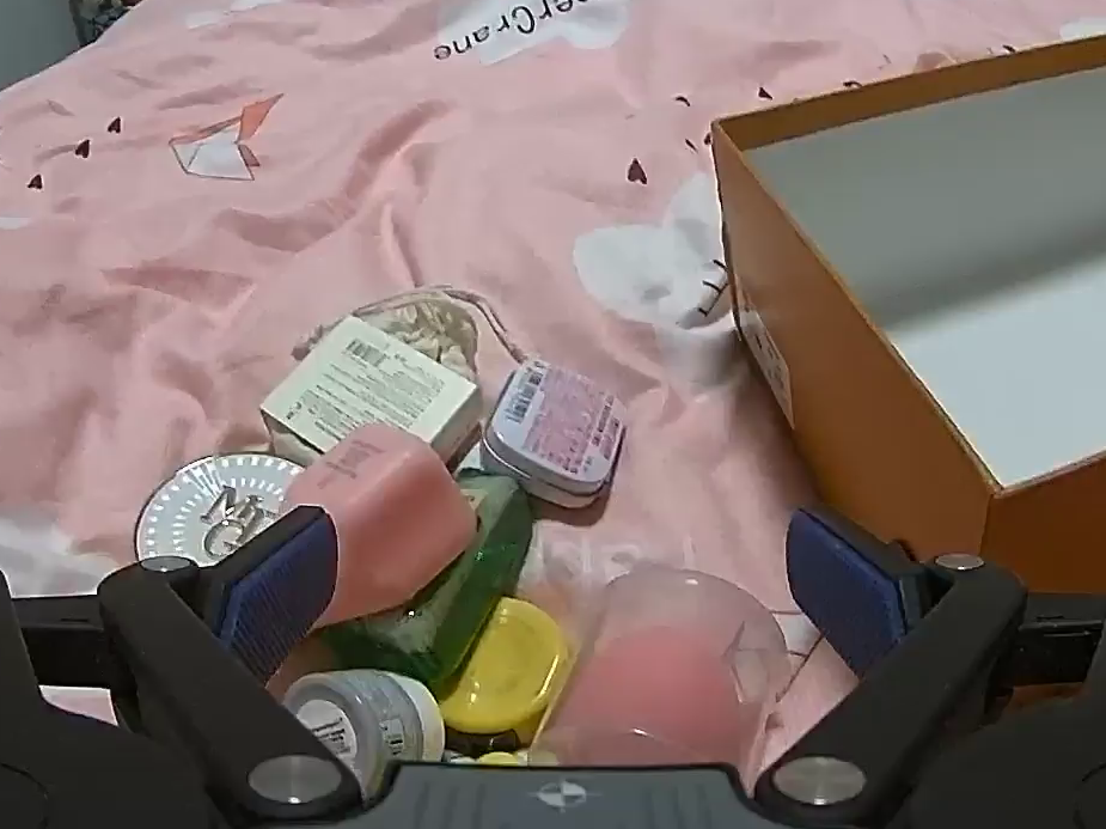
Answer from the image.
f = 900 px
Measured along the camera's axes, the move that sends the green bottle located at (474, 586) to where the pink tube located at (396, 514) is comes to 1.9cm to the left, 3.1cm up and 2.9cm back.
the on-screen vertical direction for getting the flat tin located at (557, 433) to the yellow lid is down
